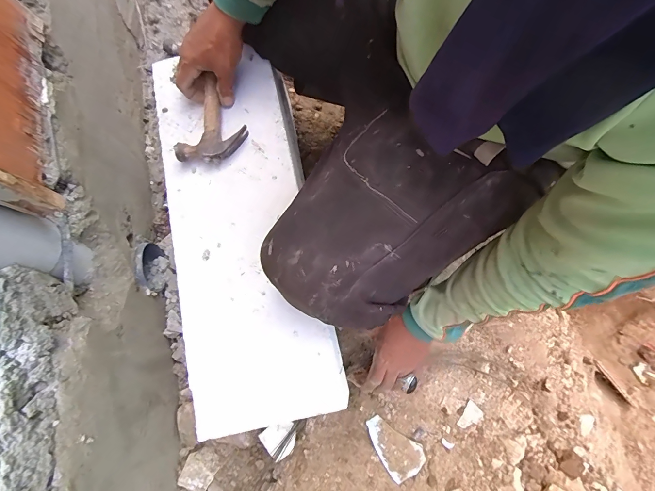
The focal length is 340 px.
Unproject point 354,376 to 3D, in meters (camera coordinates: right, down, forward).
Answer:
(0.049, 0.235, 0.604)

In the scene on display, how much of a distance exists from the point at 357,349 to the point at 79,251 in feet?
1.61

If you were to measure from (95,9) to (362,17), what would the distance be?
57.1 centimetres

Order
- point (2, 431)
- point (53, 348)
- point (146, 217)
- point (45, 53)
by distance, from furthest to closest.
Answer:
point (146, 217) > point (45, 53) > point (53, 348) > point (2, 431)

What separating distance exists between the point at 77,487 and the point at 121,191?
44.0 cm

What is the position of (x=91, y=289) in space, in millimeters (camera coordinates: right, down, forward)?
(-364, 68, 519)

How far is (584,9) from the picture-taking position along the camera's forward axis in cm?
14.5

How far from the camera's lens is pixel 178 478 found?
57.9 cm

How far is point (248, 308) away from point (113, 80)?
564 millimetres

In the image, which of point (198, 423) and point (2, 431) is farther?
point (198, 423)

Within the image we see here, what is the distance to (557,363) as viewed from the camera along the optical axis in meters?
0.68

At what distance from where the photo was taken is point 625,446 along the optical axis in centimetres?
69.6

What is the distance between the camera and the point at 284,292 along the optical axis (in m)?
0.36

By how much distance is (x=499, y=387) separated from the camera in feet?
2.10

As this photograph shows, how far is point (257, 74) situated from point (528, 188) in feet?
1.46

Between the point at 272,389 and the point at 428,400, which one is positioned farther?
the point at 428,400

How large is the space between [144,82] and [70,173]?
0.43 m

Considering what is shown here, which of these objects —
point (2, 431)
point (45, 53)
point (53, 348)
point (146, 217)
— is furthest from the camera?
point (146, 217)

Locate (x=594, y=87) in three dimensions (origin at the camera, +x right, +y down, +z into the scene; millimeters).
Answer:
(132, -78, 167)

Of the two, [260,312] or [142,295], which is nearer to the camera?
[260,312]

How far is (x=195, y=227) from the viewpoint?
497 mm

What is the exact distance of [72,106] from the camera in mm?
513

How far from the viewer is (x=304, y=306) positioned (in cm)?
35.9
